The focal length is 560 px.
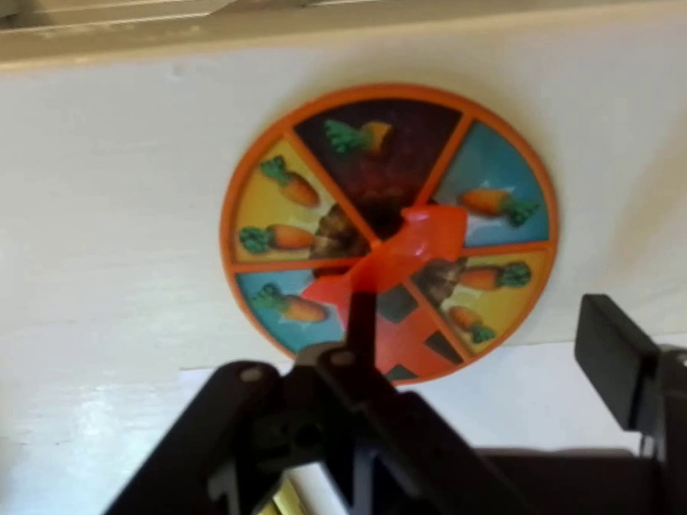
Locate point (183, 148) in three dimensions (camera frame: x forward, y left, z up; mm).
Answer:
(150, 41, 28)

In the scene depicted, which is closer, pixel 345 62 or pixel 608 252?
pixel 345 62

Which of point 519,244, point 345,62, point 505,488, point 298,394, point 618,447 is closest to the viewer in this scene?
point 505,488

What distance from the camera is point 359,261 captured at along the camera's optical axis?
163mm

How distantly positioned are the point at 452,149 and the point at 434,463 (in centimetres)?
8.8

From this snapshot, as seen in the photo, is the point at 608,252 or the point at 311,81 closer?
the point at 311,81

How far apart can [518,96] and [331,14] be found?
0.05 metres

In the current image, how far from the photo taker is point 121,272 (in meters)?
0.17

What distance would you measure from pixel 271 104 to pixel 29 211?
7.5cm

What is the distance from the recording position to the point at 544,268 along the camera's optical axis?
165 millimetres

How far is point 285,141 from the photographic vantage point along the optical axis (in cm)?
14.7

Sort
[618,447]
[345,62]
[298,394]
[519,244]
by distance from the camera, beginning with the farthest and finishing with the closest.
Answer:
[618,447], [519,244], [345,62], [298,394]

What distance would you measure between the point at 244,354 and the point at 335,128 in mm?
82

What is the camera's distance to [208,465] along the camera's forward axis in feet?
0.30

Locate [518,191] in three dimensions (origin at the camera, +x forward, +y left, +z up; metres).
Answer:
(0.152, -0.048, 0.018)

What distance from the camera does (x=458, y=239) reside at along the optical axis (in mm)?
158

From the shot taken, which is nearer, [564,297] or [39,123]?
[39,123]

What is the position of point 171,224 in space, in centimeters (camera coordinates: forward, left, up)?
(16.2, 4.8, 0.9)

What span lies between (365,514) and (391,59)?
101mm

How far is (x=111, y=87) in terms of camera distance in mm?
142

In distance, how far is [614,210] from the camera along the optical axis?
0.15m

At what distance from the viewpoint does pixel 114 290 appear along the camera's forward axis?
174mm

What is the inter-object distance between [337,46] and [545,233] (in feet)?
0.25
